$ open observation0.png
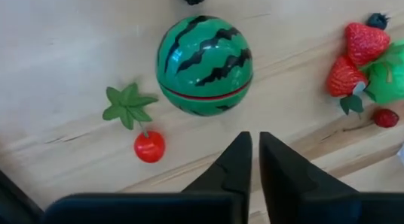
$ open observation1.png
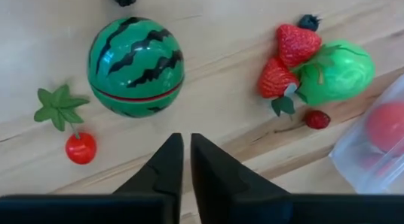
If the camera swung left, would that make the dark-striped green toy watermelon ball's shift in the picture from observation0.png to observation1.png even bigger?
no
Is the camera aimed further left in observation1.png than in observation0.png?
no
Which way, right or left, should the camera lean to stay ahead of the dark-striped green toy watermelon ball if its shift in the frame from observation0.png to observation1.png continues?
left
